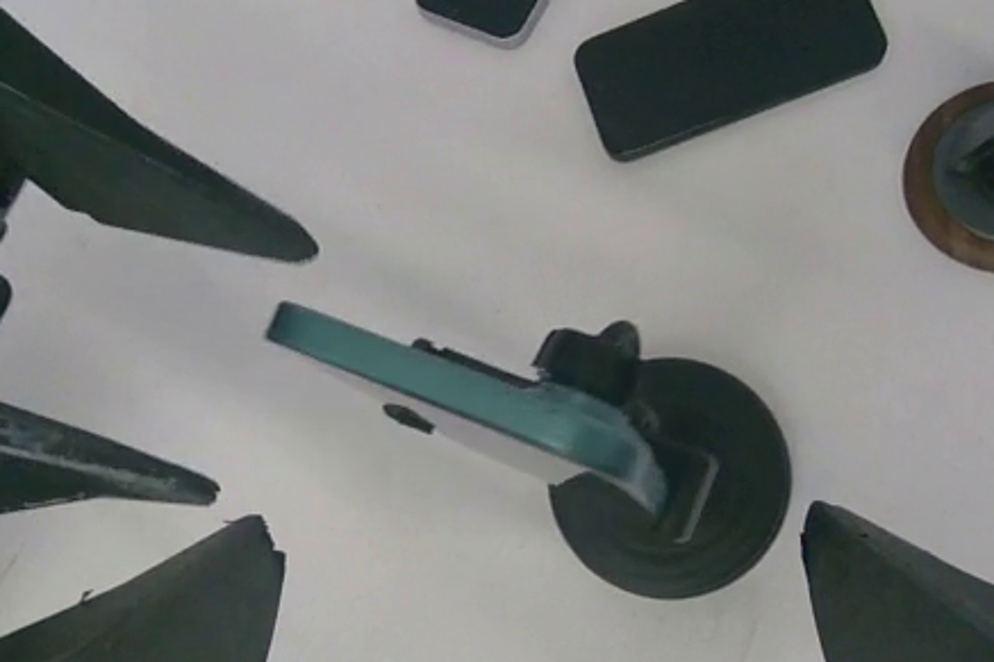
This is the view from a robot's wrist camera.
**Question:** Please report the distance between the fingertips and the black phone near (790, 28). Answer in cm. Reply in plain English.
**Answer:** The black phone near (790, 28) sits 38.0cm from the gripper's fingertips.

